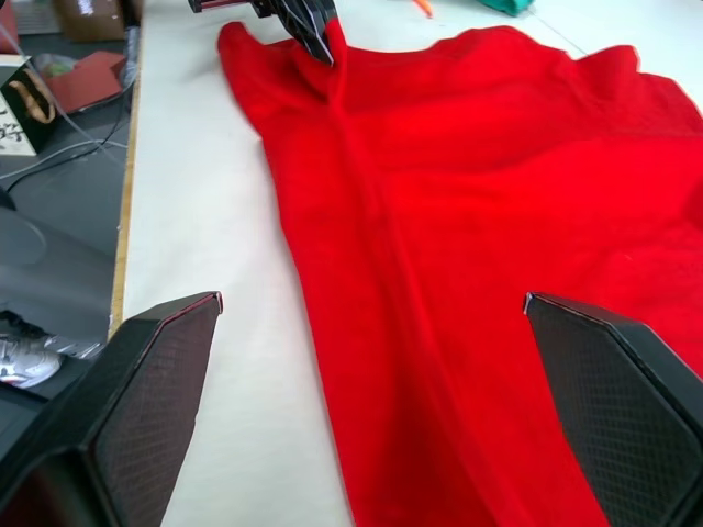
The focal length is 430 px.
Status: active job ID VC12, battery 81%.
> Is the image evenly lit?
Yes, the scene is bright and fairly evenly lit.
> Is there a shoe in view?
Yes, part of a shoe is visible at the left.
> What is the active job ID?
VC12
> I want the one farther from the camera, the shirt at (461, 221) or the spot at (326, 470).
Farther: the shirt at (461, 221)
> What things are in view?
Red fabric, white table, black gripper jaws, another black gripper, cables, a shoe
